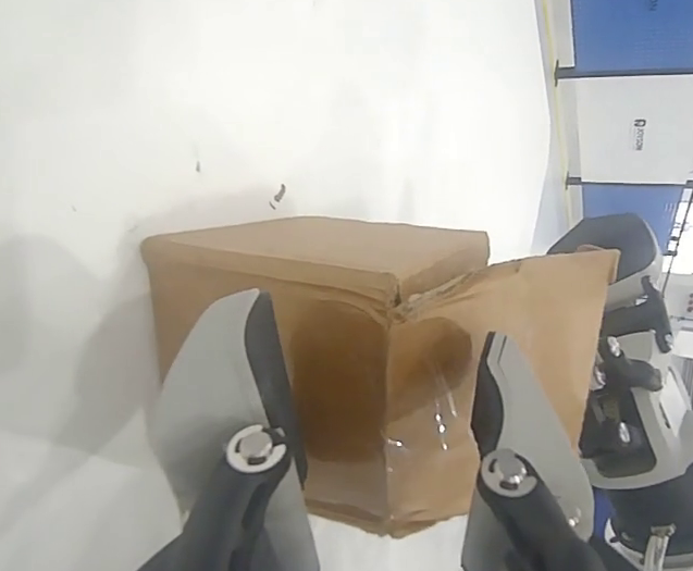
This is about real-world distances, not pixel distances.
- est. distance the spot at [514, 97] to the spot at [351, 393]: 488 millimetres
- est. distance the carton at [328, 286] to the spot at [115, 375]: 77 millimetres
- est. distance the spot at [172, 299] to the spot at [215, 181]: 47 millimetres
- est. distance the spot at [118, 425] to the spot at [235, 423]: 86 millimetres
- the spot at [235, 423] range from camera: 83 millimetres
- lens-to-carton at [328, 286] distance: 112 millimetres
